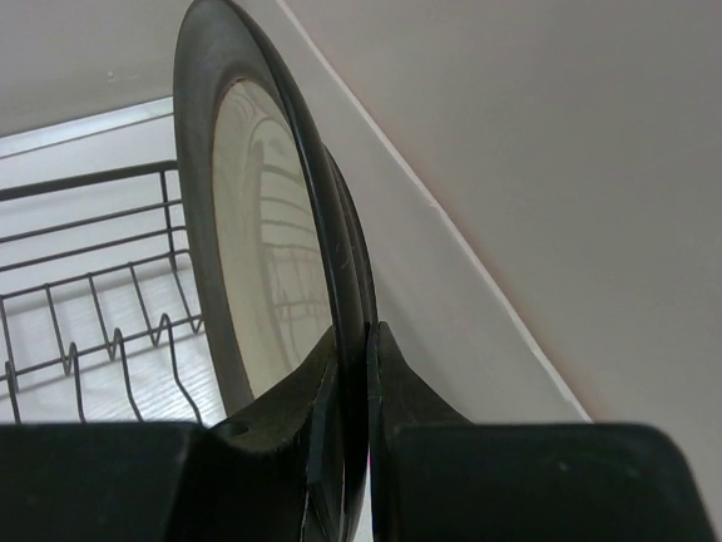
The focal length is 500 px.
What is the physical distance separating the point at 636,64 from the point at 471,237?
0.496 ft

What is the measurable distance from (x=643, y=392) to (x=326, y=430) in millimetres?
242

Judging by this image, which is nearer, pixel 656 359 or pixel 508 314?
pixel 656 359

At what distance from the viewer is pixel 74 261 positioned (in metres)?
0.42

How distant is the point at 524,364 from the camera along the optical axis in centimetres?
32.8

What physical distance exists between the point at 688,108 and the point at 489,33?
0.11m

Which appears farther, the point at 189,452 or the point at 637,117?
the point at 637,117

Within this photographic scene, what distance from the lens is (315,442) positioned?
6.5 centimetres

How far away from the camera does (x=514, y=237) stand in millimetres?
292

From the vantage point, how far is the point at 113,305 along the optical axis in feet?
1.36

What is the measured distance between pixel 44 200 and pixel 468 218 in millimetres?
375

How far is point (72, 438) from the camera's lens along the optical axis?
0.114 feet

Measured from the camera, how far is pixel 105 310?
41.0 cm

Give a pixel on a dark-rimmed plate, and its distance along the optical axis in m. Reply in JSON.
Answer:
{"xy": [268, 254], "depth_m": 0.227}

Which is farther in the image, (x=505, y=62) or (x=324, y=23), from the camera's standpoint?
(x=324, y=23)

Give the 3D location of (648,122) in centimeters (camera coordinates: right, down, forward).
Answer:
(11.8, -6.1, 19.8)

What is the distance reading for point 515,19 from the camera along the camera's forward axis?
0.761 feet

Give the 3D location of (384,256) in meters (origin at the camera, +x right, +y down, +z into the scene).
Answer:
(0.020, -0.012, 0.429)
